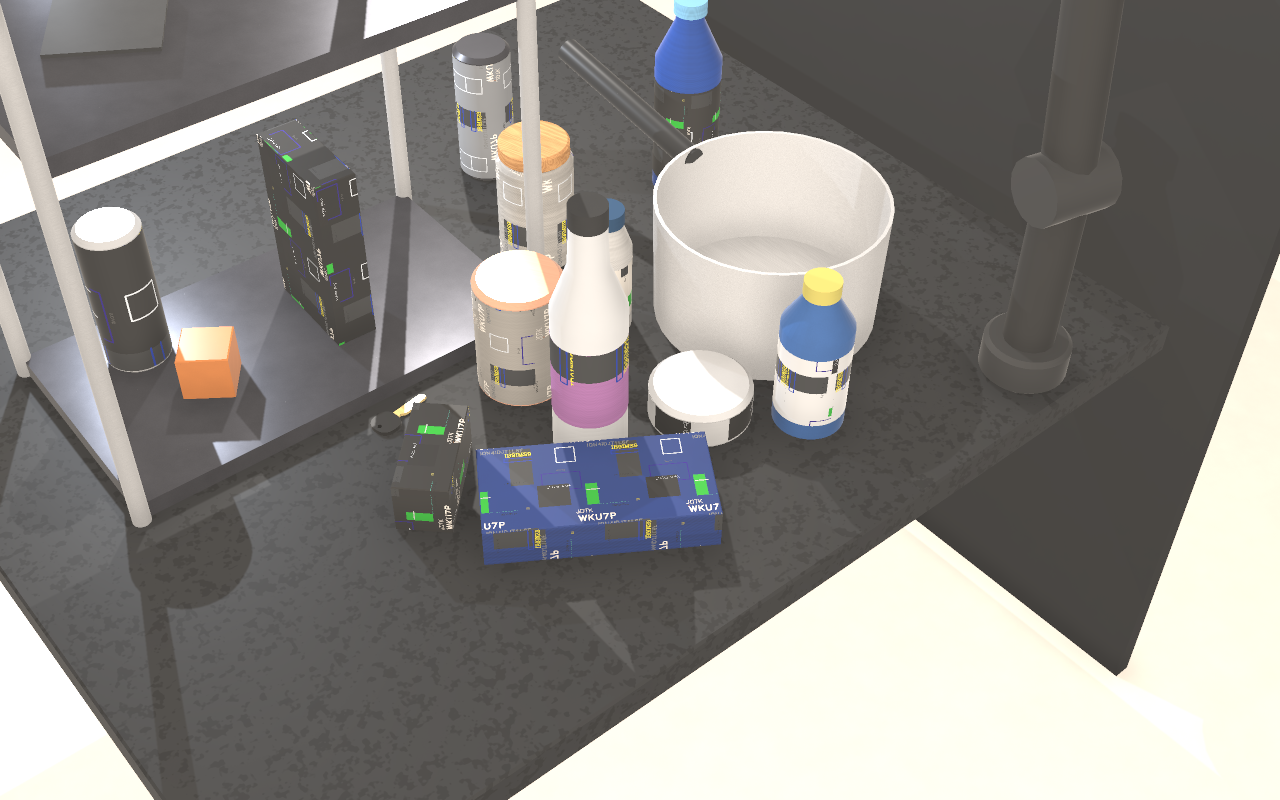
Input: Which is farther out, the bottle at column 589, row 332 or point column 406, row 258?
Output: Point column 406, row 258.
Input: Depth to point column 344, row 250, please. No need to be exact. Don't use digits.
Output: One hundred twenty-seven centimetres.
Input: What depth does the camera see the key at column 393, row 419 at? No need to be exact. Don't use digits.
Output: One hundred twenty-eight centimetres.
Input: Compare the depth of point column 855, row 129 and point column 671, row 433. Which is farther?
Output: Point column 855, row 129.
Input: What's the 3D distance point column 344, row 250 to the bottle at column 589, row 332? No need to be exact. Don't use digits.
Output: Twenty-four centimetres.
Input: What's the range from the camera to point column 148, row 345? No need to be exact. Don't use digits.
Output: One hundred twenty-eight centimetres.
